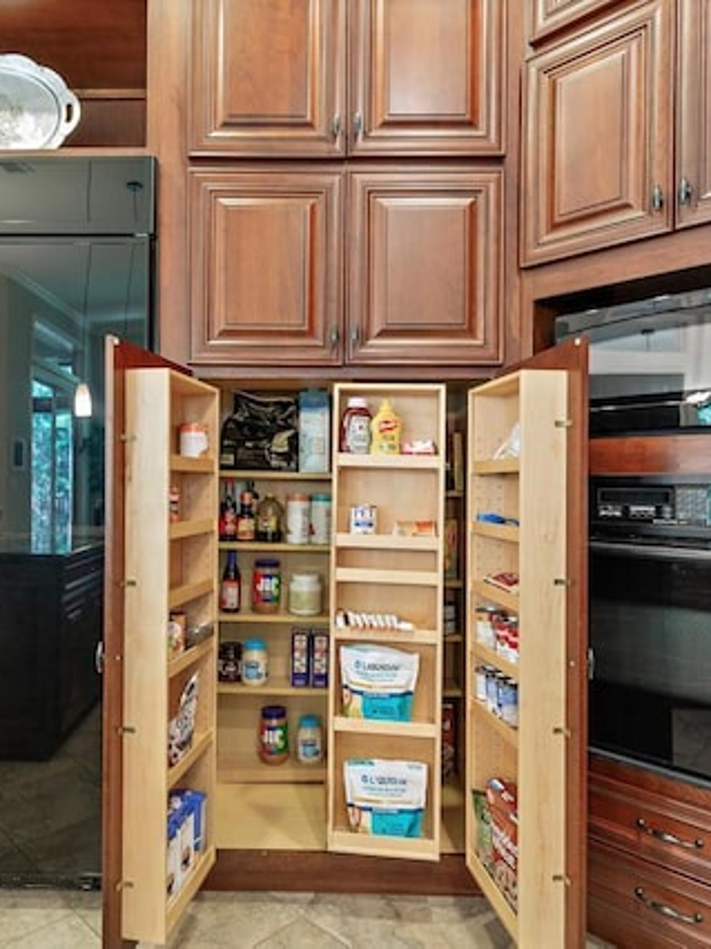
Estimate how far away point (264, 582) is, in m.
2.318
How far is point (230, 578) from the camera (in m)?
2.287
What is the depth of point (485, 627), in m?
1.777
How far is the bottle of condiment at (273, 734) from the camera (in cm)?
234.4
